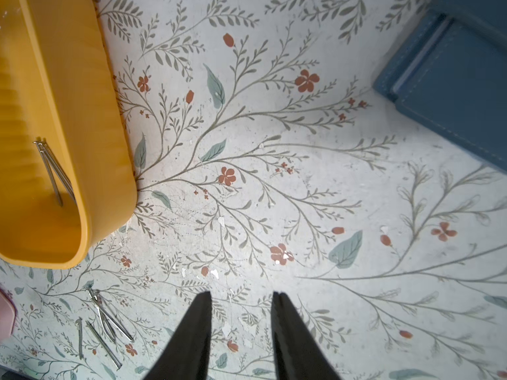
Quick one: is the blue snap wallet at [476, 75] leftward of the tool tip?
No.
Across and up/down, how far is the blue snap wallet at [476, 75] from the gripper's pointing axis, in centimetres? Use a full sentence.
The alignment correction needed for the blue snap wallet at [476, 75] in the gripper frame is 11.4 cm right and 8.1 cm up.
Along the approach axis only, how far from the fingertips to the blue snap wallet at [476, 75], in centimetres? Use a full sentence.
The remaining forward travel before the fingers are even with the blue snap wallet at [476, 75] is 5.8 cm.
